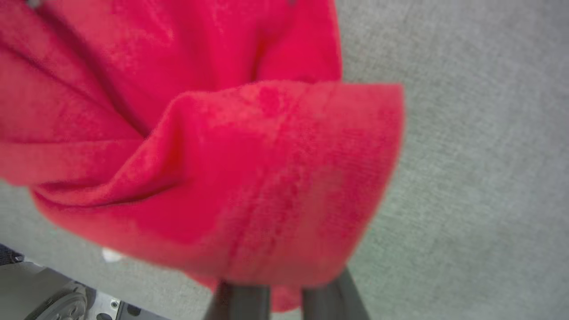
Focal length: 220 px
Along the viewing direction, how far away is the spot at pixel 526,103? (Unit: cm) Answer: approx. 9.5 centimetres
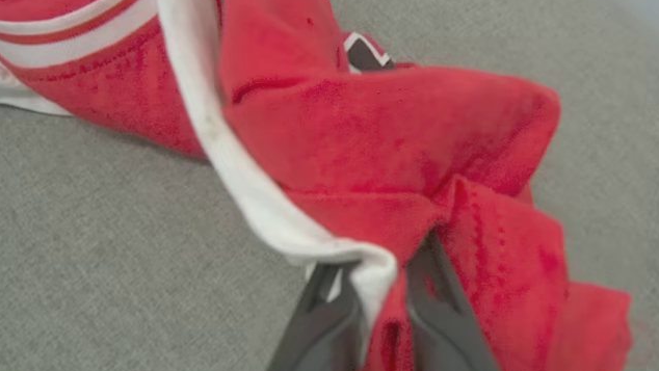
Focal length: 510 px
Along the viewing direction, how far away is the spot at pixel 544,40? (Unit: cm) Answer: approx. 27.2 centimetres
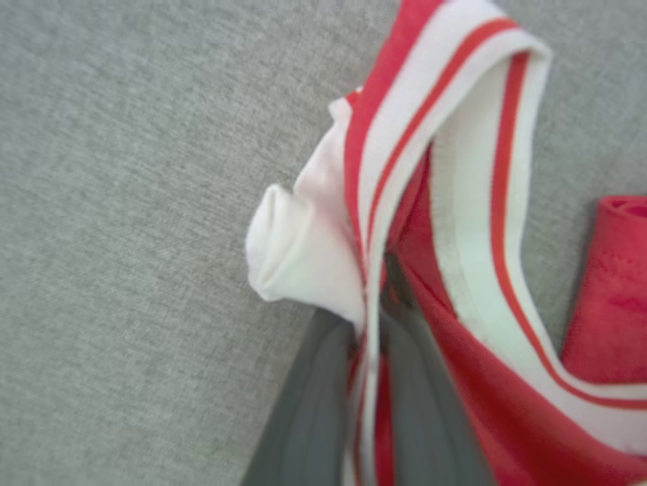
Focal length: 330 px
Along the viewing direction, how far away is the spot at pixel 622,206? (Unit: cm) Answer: approx. 9.4 centimetres
